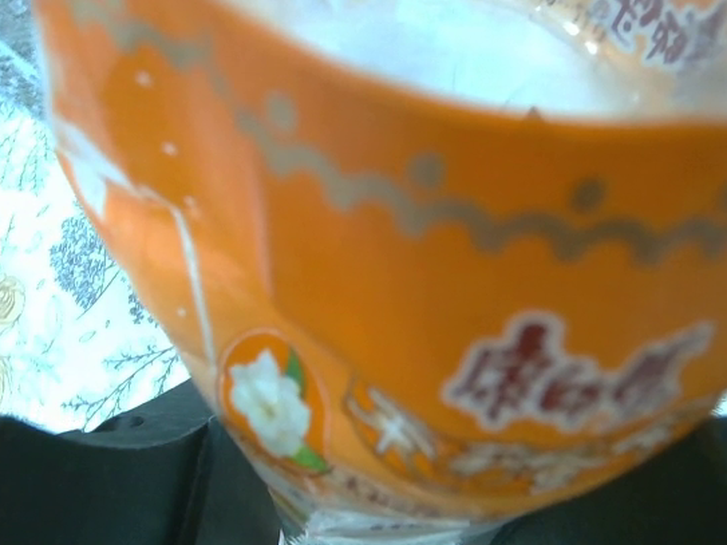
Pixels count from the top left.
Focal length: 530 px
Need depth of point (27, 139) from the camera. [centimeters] roughly 26.8 centimeters
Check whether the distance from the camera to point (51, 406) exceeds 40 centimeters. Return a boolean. false
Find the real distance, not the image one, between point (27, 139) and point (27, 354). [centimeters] roughly 10.9 centimeters
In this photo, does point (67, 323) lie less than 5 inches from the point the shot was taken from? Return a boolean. false
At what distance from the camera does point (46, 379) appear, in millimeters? roughly 242 millimeters
